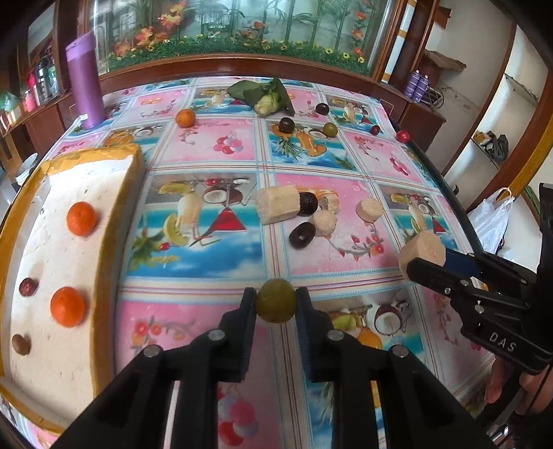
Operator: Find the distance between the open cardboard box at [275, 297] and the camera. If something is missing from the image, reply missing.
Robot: missing
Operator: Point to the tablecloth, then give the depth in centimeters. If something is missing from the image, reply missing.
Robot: [204, 155], 25.1 centimeters
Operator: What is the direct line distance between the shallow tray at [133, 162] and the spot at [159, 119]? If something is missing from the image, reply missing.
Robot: approximately 19.0 centimeters
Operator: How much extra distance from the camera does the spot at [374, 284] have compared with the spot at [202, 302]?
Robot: approximately 3.2 centimeters
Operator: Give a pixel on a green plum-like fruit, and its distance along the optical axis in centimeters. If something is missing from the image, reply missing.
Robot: [276, 306], 10.5 centimeters
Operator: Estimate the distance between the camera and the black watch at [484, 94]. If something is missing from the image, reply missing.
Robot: missing
